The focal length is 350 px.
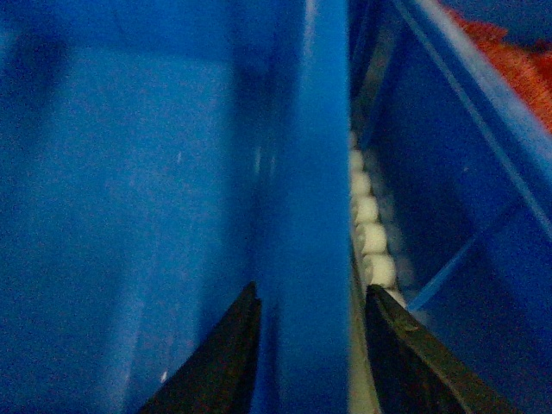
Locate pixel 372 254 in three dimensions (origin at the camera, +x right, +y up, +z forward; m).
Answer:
(0.085, -0.039, 0.332)

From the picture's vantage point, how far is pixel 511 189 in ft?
0.535

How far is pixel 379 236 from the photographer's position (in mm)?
341

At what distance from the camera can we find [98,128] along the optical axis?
10.35 inches

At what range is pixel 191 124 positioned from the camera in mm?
271

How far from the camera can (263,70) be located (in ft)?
0.956

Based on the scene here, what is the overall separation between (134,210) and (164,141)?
5.9 centimetres

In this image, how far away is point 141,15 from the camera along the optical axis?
267 millimetres

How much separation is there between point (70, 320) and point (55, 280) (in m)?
0.028

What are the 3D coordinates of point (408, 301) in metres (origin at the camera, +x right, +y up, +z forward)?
(0.106, -0.075, 0.294)

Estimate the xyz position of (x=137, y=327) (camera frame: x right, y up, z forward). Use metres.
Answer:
(-0.088, -0.069, 0.209)

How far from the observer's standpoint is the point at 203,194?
24.8cm

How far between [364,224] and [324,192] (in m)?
0.272

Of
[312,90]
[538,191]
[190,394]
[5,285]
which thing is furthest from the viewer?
[5,285]

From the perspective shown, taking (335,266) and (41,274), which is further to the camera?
(41,274)

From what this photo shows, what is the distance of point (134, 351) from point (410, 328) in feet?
0.592

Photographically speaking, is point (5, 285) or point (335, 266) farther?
point (5, 285)

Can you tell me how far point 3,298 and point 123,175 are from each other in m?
0.105

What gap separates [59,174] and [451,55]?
0.272m

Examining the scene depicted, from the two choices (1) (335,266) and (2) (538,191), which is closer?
(1) (335,266)

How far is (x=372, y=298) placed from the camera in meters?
0.087

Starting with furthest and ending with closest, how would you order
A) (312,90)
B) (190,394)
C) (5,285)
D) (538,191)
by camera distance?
1. (5,285)
2. (538,191)
3. (312,90)
4. (190,394)

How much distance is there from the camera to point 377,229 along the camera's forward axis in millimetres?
345
